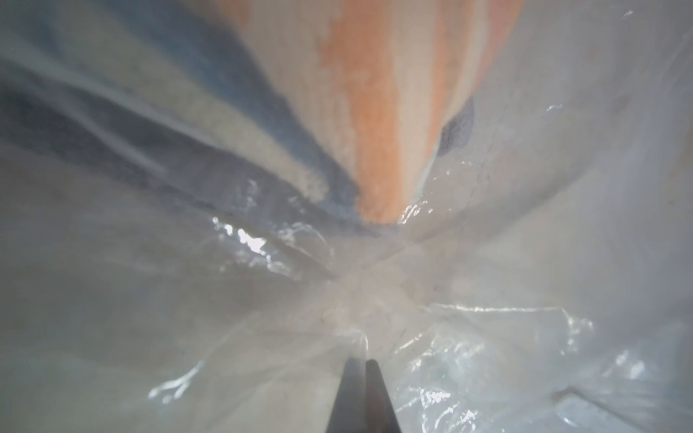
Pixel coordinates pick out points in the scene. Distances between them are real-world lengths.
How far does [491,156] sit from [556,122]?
0.048m

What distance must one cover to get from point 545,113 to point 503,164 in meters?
0.039

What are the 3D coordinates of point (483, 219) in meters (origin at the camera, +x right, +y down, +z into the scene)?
(0.075, -0.002, 0.137)

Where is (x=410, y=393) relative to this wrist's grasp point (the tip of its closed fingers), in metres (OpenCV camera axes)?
(0.036, 0.047, 0.053)

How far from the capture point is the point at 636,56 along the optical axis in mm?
152

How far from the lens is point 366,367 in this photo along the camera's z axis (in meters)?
0.087

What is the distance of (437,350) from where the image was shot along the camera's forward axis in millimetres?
150

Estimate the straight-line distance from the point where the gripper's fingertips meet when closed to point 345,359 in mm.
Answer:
48

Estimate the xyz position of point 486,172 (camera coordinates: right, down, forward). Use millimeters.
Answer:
(75, -26, 134)

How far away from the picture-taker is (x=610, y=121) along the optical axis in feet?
0.493

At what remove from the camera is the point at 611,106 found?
150 millimetres

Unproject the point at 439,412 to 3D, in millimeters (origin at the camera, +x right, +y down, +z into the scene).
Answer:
(55, 111, 152)

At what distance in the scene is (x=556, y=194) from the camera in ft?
0.472

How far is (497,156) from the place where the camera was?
135mm

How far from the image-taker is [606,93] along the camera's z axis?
14.9cm

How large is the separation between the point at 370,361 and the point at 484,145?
4.63 inches

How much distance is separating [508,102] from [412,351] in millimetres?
144

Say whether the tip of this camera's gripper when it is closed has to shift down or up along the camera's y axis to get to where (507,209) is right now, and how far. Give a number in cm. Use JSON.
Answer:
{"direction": "up", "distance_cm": 5.8}

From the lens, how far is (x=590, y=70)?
14.5 centimetres

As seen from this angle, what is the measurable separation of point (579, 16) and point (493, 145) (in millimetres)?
91

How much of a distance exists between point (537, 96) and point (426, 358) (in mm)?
157
